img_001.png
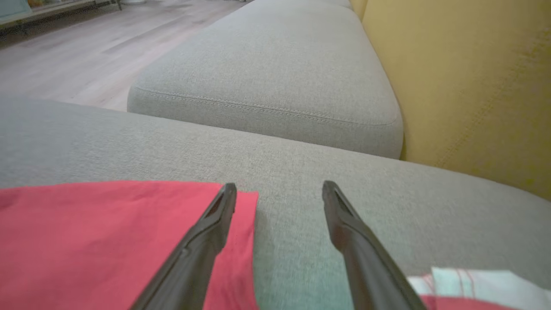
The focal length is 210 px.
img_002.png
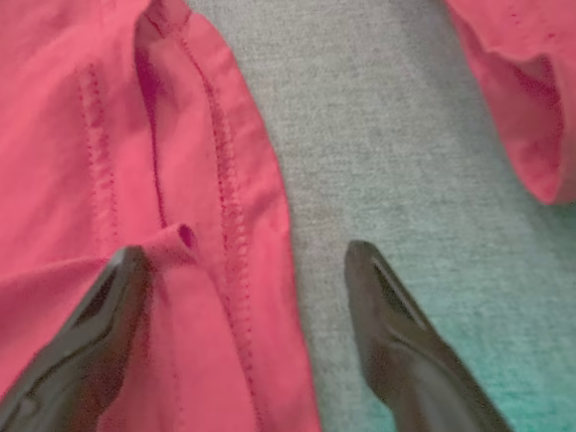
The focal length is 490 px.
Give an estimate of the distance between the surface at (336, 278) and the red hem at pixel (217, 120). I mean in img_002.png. 5.2 centimetres
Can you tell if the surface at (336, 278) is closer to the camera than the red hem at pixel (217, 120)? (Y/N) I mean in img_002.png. Y
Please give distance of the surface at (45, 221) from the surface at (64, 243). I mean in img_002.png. 0.8 centimetres
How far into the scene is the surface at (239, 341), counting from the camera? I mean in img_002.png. 9.5 centimetres
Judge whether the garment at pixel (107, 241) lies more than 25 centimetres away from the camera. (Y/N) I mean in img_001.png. N
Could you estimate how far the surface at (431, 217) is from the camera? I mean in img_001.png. 18.5 centimetres
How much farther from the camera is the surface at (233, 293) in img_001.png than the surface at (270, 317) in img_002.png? 2.6 centimetres
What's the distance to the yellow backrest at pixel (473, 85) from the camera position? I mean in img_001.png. 28.0 centimetres
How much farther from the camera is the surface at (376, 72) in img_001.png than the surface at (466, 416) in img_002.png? 40.3 centimetres
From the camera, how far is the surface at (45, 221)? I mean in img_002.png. 11.0 centimetres
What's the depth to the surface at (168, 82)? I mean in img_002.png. 13.2 centimetres
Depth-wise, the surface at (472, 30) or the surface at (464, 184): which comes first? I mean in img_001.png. the surface at (464, 184)
